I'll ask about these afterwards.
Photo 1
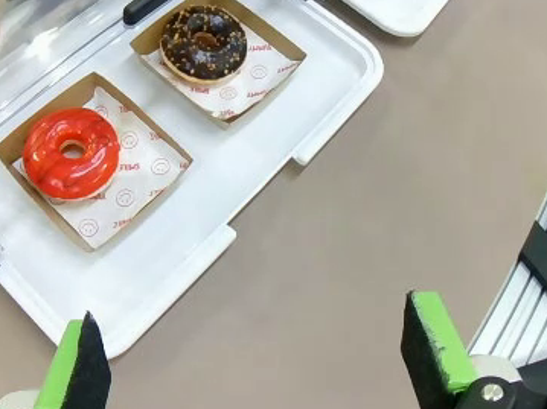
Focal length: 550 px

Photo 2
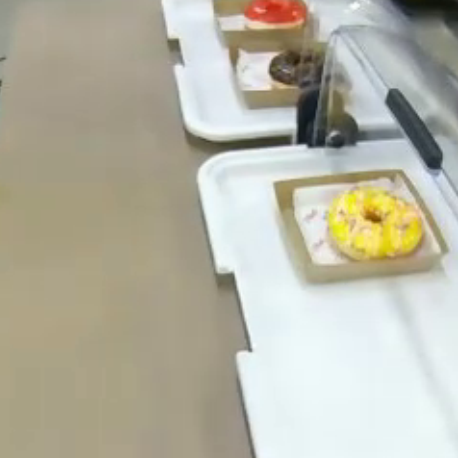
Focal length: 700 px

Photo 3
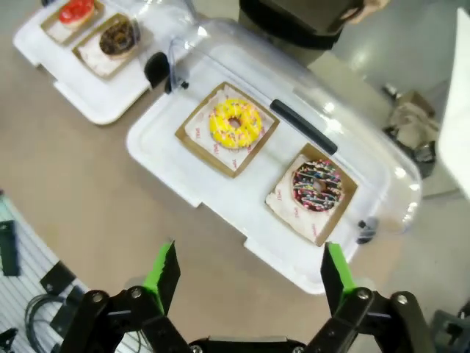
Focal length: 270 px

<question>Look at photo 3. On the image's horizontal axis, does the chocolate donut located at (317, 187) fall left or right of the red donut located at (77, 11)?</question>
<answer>right</answer>
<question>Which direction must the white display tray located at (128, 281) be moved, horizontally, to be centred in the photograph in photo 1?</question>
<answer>right</answer>
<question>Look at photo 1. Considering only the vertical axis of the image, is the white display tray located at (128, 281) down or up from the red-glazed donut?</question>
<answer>down</answer>
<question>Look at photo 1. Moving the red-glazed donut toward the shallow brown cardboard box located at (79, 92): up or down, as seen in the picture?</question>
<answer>up</answer>
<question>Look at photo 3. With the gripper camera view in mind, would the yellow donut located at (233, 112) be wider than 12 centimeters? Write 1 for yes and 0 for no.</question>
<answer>0</answer>
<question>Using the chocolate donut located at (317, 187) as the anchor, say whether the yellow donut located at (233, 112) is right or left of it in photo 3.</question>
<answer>left</answer>
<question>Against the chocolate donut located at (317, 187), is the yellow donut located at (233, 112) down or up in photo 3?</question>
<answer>up</answer>
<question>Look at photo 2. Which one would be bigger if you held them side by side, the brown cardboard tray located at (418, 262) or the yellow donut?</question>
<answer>the brown cardboard tray</answer>
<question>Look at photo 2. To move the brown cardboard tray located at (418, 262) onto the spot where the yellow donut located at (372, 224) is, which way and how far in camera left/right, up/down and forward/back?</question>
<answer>left by 4.0 centimeters / up by 3.8 centimeters / forward by 1.9 centimeters</answer>
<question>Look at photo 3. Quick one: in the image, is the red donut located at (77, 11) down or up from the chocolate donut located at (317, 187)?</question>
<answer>up</answer>
